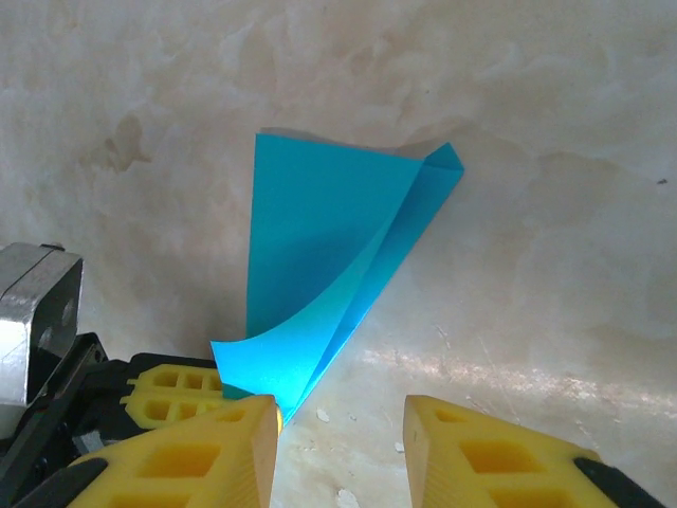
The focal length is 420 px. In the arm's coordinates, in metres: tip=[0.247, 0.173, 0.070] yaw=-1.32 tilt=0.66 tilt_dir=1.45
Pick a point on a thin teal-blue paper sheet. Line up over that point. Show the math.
Thin teal-blue paper sheet: pixel (342, 212)
Where the gripper would land: (445, 328)
Error right in the picture ≈ -0.042 m
Error up in the picture ≈ 0.038 m
Picture right, in the arm's axes = (cos(yaw), sin(yaw)) = (cos(-1.32), sin(-1.32)) = (0.248, -0.969)
Picture up, in the arm's axes = (-sin(yaw), cos(yaw)) = (0.969, 0.248)
Move = error right · picture right + error up · picture up = -0.042 · (0.248, -0.969) + 0.038 · (0.969, 0.248) = (0.026, 0.050) m
Goal = tip + move = (0.247, 0.173) + (0.026, 0.050) = (0.273, 0.223) m
Length of the move = √(0.026² + 0.050²) = 0.056 m
Lined up before the move (within 0.02 m)? 0.056 ≥ 0.02, so no
